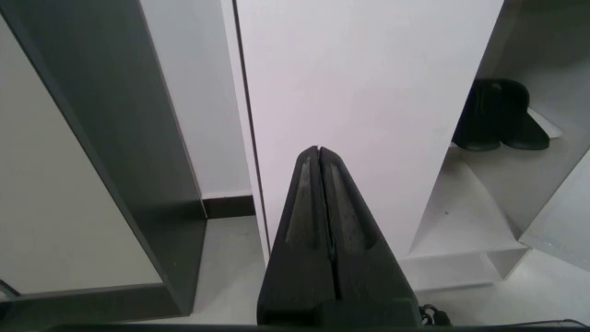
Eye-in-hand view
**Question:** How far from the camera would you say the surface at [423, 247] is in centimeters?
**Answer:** Around 60.4 cm.

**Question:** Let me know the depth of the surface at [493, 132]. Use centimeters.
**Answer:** Around 48.9 cm.

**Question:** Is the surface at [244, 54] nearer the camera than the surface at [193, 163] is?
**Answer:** Yep.

